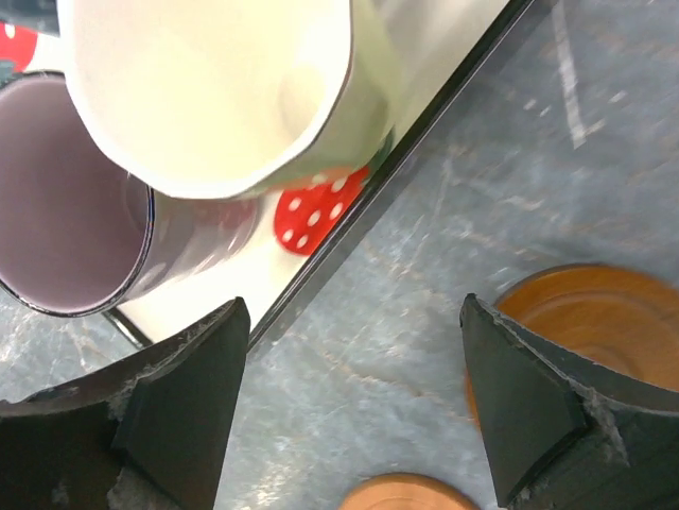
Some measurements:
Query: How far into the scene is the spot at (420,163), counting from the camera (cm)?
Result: 21.6 cm
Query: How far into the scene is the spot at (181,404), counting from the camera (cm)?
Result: 9.4 cm
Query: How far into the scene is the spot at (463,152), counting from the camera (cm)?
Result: 21.0 cm
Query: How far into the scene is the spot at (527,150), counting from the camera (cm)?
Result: 20.1 cm
